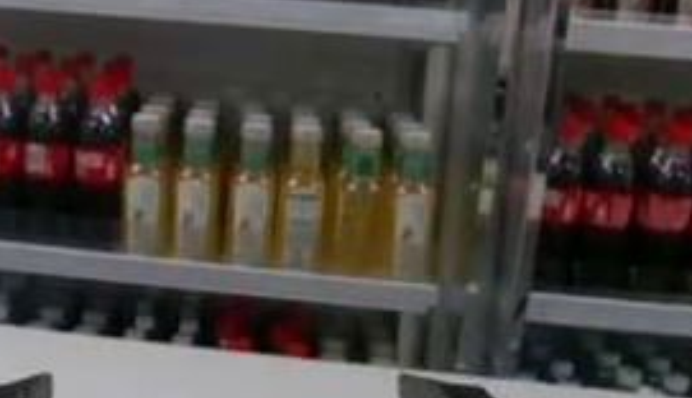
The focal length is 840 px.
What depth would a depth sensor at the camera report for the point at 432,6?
around 116.0 centimetres
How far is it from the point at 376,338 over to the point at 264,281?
around 28.7 centimetres
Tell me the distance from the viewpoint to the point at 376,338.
around 136.2 centimetres
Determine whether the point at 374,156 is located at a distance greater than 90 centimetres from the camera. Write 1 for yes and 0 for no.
1
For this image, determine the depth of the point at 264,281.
around 114.5 centimetres
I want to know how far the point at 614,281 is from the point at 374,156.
around 36.9 centimetres
